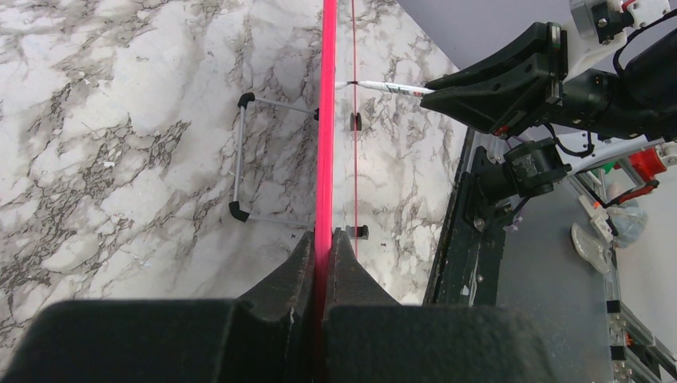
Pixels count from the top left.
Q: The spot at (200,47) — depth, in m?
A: 0.414 m.
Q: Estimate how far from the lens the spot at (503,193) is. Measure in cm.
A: Close to 61.5 cm.
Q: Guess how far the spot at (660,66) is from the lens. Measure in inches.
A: I'd estimate 10.5 in.
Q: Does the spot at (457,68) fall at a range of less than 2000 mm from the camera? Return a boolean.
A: true
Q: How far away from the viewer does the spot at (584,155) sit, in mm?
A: Roughly 515 mm from the viewpoint.
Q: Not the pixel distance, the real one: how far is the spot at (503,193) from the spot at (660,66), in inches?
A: Around 14.3 in.
